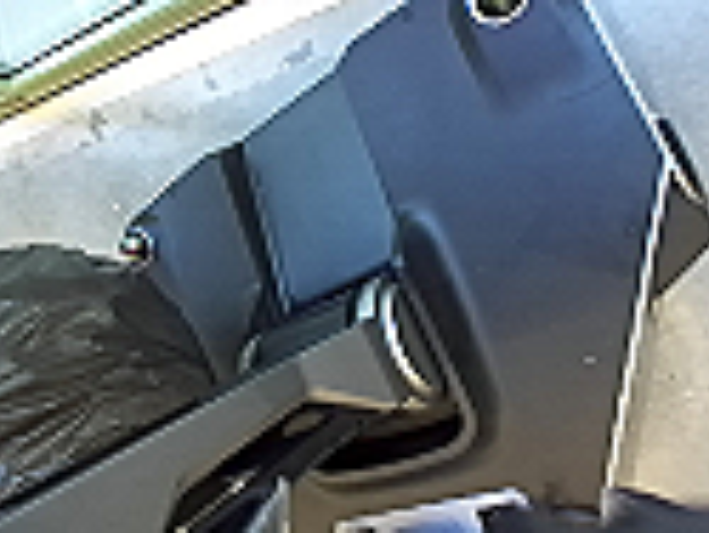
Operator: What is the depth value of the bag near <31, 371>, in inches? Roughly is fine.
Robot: Its depth is about 15 in.
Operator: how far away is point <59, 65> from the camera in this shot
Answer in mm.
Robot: Depth: 1172 mm.
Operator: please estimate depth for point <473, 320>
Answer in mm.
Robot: Approximately 467 mm.
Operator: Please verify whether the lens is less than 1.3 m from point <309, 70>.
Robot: yes
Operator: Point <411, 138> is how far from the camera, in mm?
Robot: Somewhere near 509 mm.
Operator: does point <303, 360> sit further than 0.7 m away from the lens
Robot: no
